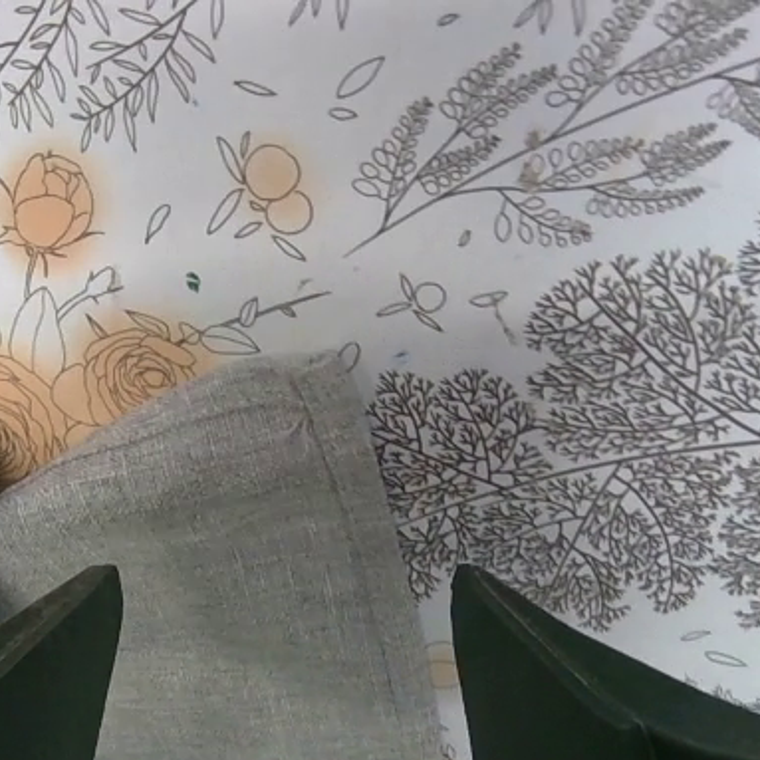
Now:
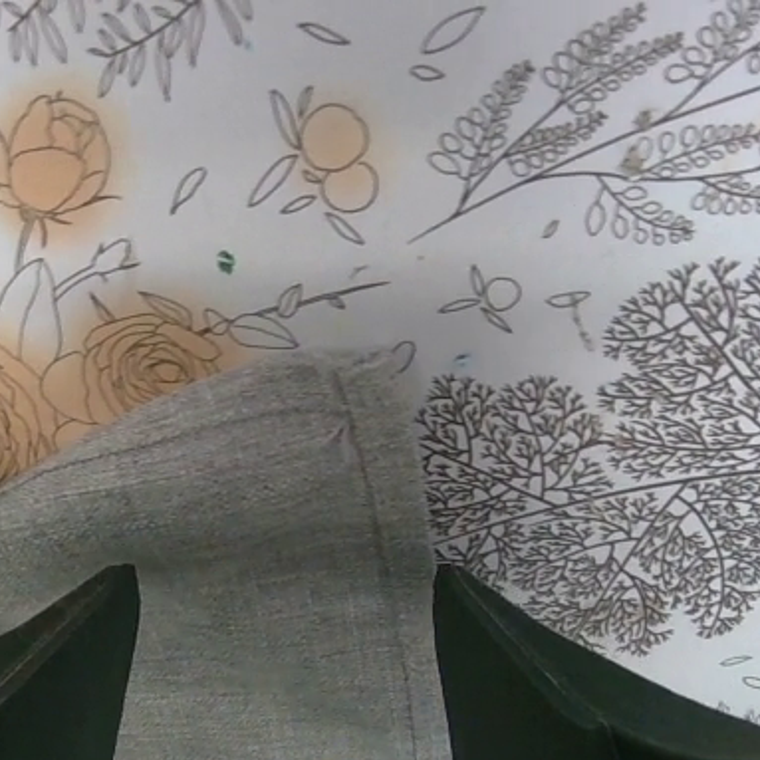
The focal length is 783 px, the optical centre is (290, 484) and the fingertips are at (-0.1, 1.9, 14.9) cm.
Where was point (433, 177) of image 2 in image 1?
[358, 200]
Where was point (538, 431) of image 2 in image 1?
[478, 419]
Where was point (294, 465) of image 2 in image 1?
[261, 455]
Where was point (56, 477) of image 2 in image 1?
[62, 470]
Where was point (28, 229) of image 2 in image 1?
[33, 262]
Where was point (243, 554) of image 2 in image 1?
[226, 537]
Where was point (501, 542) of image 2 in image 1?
[457, 523]
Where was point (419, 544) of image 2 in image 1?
[382, 526]
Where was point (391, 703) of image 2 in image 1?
[372, 677]
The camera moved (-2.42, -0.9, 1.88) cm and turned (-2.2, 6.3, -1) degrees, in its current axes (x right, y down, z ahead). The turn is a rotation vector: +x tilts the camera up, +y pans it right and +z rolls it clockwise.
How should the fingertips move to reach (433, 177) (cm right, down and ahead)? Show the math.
In image 1: (358, 200)
Lens distortion: small
Without the rotation = (358, 200) rotated by (2.2, -6.3, 1) degrees = (277, 167)
Disparity in x = 277 − 433 = -156 px
Pixels from centre = 277 − 290 = -13 px
Depth = (focal length × move right − pixels from centre × move ahead) ÷ disparity = (783 × (-2.42) − (-13) × 1.88) ÷ (-156) = (-1894.86 − (-24.44)) ÷ (-156) = -1870.42 ÷ (-156) = 12.0 cm
Right of the camera = (x − centre x) × depth ÷ focal length = (433 − 290) × 12.0 ÷ 783 = 2.2 cm
Down from the camera = (y − centre y) × depth ÷ focal length = (177 − 484) × 12.0 ÷ 783 = -4.7 cm
From the fingertips = (right, down, depth) − fingertips = (2.2, -4.7, 12.0) − (-0.1, 1.9, 14.9) = (2.3, -6.6, -2.9) cm
If I closed now, would that point be between the fingertips? no
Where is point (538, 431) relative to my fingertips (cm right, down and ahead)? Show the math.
In image 1: (478, 419)
Lens distortion: small
Without the rotation = (478, 419) rotated by (2.2, -6.3, 1) degrees = (391, 393)
Disparity in x = 391 − 538 = -147 px
Pixels from centre = 391 − 290 = 101 px
Depth = (focal length × move right − pixels from centre × move ahead) ÷ disparity = (783 × (-2.42) − 101 × 1.88) ÷ (-147) = (-1894.86 − 189.88) ÷ (-147) = -2084.74 ÷ (-147) = 14.2 cm
Right of the camera = (x − centre x) × depth ÷ focal length = (538 − 290) × 14.2 ÷ 783 = 4.5 cm
Down from the camera = (y − centre y) × depth ÷ focal length = (431 − 484) × 14.2 ÷ 783 = -1.0 cm
From the fingertips = (right, down, depth) − fingertips = (4.5, -1.0, 14.2) − (-0.1, 1.9, 14.9) = (4.6, -2.9, -0.7) cm
If I closed now, would that point be between the fingertips? no
